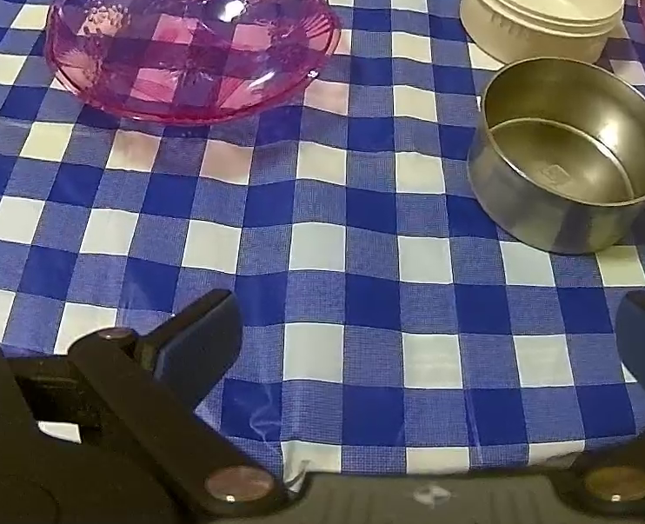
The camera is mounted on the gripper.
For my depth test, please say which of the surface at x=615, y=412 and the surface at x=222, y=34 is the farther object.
The surface at x=222, y=34.
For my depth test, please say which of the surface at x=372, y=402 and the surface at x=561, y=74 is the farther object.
The surface at x=561, y=74.
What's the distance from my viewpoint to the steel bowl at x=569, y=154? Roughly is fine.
368 millimeters.
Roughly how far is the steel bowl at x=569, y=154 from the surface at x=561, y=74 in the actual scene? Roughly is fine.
49 millimeters.
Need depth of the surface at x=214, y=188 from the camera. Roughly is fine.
348 millimeters.
